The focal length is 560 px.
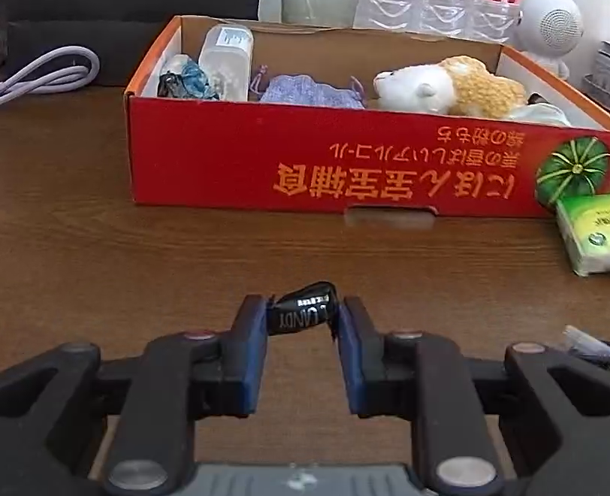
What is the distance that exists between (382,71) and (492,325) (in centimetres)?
32.3

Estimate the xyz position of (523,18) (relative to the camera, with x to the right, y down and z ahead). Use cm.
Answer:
(25.0, -25.3, 56.1)

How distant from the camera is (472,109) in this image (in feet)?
1.499

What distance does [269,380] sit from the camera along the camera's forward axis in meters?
0.232

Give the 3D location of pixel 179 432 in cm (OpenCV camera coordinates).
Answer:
(-1.7, 2.5, 7.2)

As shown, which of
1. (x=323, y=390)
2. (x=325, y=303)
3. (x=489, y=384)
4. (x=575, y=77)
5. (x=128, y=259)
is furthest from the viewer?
(x=575, y=77)

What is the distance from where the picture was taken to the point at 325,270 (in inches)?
11.83

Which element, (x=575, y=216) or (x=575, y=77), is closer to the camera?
(x=575, y=216)

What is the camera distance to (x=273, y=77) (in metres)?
0.511

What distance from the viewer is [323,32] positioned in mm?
494

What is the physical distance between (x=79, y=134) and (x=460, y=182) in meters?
0.288

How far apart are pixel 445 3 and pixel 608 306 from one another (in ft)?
1.289

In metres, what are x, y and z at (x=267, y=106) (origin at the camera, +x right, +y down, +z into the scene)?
(-0.021, -0.077, 0.301)

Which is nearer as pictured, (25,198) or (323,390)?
(323,390)

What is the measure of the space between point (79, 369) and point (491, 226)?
309mm

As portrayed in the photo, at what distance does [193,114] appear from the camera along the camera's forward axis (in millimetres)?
300

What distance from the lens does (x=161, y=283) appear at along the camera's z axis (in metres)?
0.277

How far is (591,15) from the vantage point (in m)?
0.608

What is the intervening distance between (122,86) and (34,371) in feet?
1.559

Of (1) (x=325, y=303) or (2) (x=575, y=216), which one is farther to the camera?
(2) (x=575, y=216)

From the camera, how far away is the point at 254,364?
0.102 meters

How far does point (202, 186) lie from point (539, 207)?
0.224m

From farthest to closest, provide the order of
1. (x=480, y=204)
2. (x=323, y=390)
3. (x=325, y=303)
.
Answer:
(x=480, y=204) > (x=323, y=390) > (x=325, y=303)
